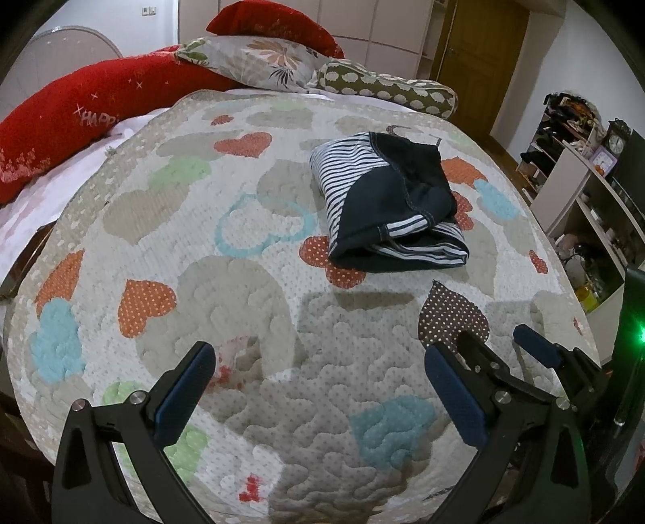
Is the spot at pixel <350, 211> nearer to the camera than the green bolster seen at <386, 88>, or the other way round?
the spot at pixel <350, 211>
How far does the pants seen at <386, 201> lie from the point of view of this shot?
0.188 meters
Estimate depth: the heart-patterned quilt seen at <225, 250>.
0.208 meters
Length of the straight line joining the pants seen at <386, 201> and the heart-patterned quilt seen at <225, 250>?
0.143 meters
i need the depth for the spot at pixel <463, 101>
1.904 meters
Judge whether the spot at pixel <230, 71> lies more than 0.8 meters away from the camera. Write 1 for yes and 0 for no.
0
